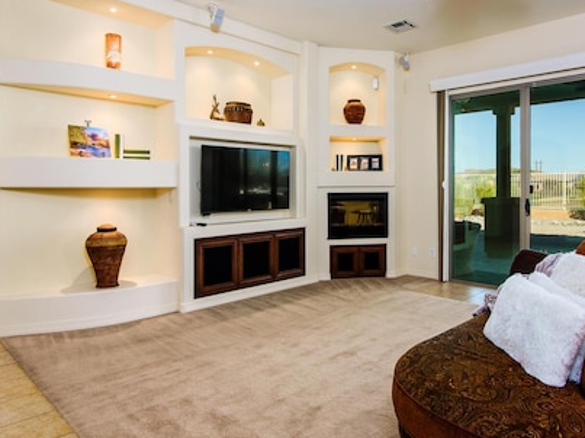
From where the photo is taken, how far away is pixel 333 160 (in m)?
5.75

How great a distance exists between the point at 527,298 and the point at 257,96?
166 inches

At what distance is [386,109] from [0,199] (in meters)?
4.32

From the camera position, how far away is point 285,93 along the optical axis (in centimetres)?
523

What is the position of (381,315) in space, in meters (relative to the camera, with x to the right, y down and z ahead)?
(0.83, 0.89, 3.89)

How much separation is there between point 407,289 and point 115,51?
3.94 m

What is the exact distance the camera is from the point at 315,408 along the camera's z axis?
2.33m

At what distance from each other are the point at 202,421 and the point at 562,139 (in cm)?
440

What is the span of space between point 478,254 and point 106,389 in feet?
14.7

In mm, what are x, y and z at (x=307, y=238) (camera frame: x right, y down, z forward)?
(202, 234, 5265)

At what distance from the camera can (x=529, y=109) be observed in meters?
4.52

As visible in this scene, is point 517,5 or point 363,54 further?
point 363,54

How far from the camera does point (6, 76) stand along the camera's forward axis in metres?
3.50

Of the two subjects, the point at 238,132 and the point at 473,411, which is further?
the point at 238,132

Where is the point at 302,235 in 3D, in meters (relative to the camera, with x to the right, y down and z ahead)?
(0.15, 0.20, 5.22)

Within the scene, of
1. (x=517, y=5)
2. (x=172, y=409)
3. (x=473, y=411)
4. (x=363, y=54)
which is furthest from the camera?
(x=363, y=54)

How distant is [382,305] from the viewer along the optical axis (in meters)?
4.23

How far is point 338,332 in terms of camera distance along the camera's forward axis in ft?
11.4

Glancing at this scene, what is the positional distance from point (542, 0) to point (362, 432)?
13.4 ft

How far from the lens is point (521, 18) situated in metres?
4.16

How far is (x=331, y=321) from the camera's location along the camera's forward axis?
3771 millimetres

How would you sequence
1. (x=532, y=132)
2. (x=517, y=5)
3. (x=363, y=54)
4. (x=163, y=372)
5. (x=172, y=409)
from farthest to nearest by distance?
(x=363, y=54) → (x=532, y=132) → (x=517, y=5) → (x=163, y=372) → (x=172, y=409)

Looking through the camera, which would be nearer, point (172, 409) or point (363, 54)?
point (172, 409)
